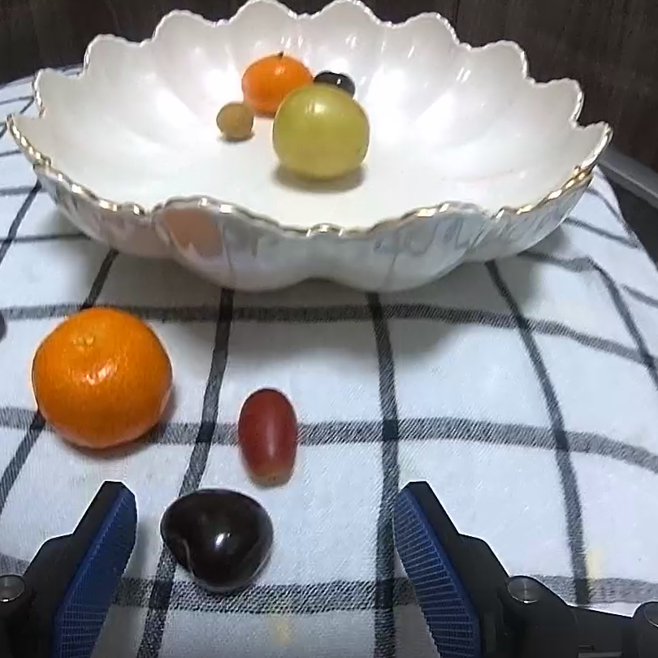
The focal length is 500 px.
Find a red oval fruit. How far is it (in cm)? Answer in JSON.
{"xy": [268, 423], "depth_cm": 14.5}
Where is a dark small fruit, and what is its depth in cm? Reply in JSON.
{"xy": [214, 530], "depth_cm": 11.5}
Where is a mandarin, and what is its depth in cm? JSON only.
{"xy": [101, 371], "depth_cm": 13.6}
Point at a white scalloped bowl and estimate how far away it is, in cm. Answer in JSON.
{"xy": [481, 155], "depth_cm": 24.7}
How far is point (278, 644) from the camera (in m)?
0.114
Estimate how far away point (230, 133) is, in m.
0.267
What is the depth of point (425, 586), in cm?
9.1
